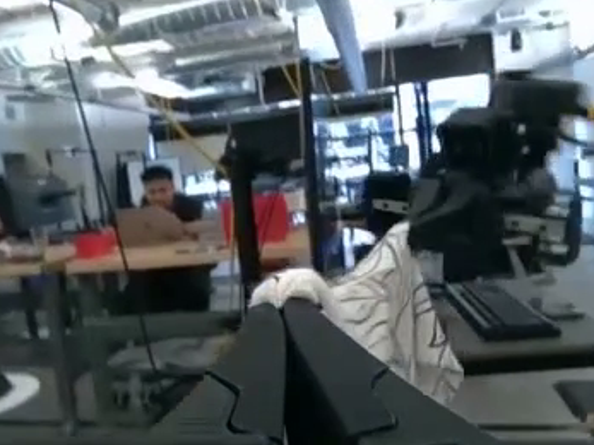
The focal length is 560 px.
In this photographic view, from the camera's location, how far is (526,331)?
1017mm

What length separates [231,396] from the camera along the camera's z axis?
0.066 metres

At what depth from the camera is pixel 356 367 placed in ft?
0.248

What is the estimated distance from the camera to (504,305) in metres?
1.154

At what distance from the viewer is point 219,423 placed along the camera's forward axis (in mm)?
59

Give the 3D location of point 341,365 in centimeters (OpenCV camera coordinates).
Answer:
(0.6, 1.9, 7.6)

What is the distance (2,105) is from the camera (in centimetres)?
400.2

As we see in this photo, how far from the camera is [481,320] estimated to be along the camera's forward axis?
1067 millimetres

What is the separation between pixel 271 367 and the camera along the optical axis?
7.5 centimetres

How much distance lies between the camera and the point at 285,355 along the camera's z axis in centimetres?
8.1
